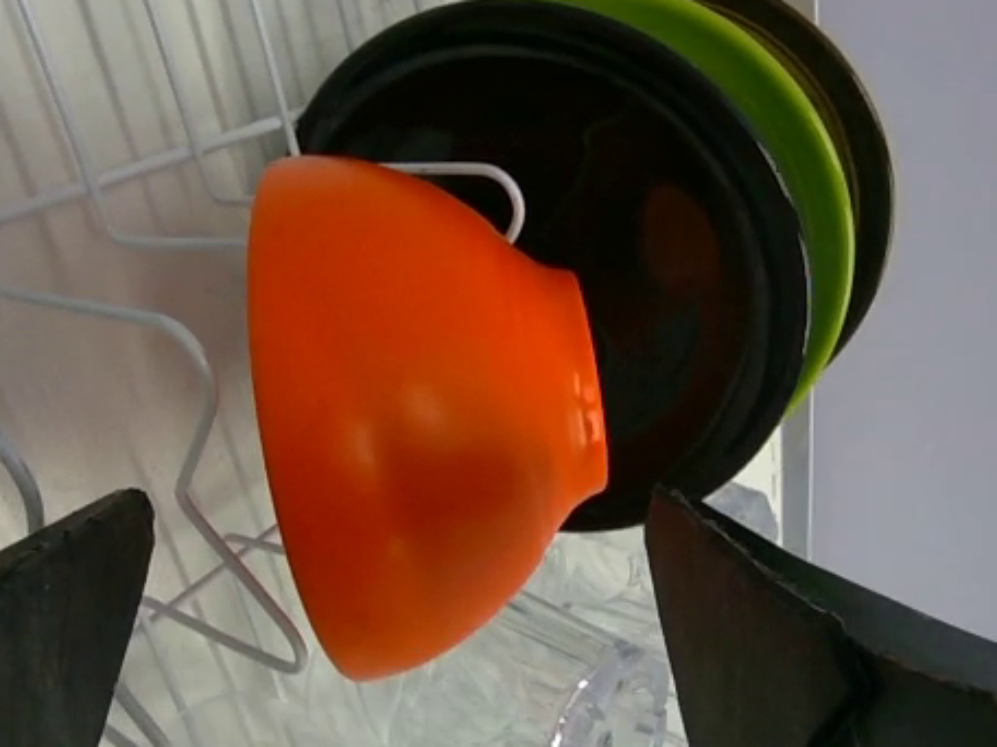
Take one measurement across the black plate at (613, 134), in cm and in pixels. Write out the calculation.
True span ≈ 13.4 cm
Opposite edges: (436, 8), (746, 458)
Apparent span = √((746 - 436)² + (458 - 8)²) = 546 px
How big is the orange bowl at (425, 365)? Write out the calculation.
True span ≈ 9.1 cm
Opposite edges: (395, 172), (462, 639)
Apparent span = √((462 - 395)² + (639 - 172)²) = 472 px
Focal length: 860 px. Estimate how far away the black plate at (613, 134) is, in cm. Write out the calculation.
Distance from the camera = focal length · true span / apparent span = 860 · 13.4 / 546 = 21.1 cm
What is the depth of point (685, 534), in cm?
13.0
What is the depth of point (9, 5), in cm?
19.3
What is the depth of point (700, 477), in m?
0.224
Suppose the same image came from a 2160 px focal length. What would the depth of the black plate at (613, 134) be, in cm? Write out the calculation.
Distance from the camera = focal length · true span / apparent span = 2160 · 13.4 / 546 = 53.0 cm
